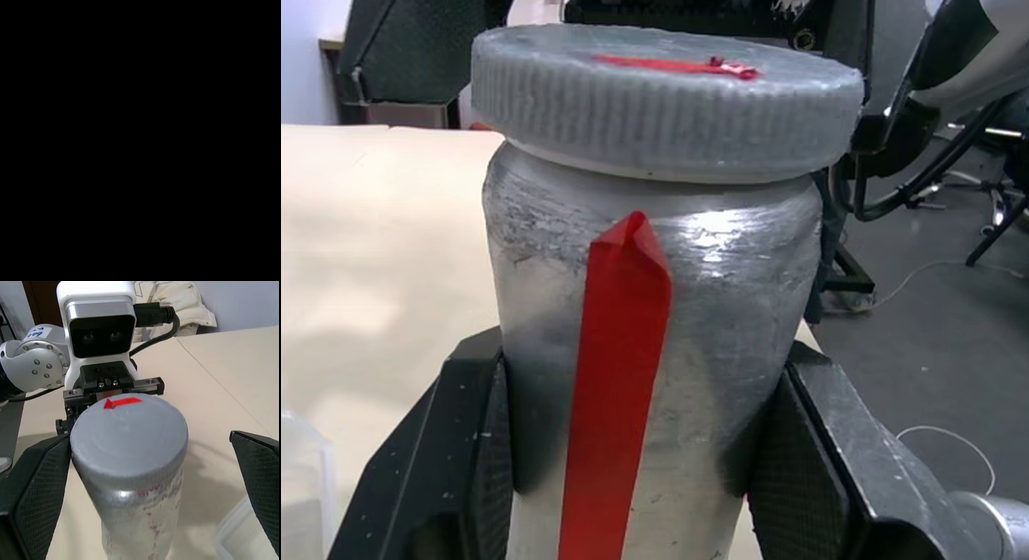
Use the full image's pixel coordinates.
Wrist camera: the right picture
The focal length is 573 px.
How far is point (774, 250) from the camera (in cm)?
6.5
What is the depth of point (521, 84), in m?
0.061
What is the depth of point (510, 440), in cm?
8.3
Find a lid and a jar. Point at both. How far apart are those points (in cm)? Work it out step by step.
Lid: at (664, 97), depth ≈ 5.6 cm
Jar: at (641, 438), depth ≈ 7.1 cm
Offset in the image plane ≈ 3.7 cm
Depth offset = 7.1 − 5.6 = 1.5 cm
Straight-line distance = √(offset in the image plane² + depth offset²) = √(3.7² + 1.5²) = 4.0 cm
